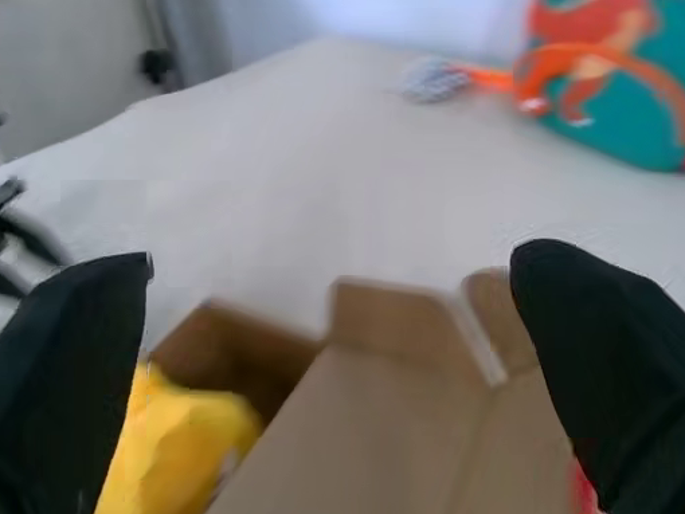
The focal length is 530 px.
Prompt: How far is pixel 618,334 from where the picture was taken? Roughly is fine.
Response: 7 centimeters.

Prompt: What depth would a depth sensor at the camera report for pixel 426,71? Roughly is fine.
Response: 74 centimeters.

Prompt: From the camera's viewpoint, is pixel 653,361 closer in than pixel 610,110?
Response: Yep.

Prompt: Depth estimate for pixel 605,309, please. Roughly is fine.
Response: 7 centimeters.

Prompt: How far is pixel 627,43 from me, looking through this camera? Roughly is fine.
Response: 49 centimeters.

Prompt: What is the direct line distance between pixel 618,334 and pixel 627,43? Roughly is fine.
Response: 52 centimeters.

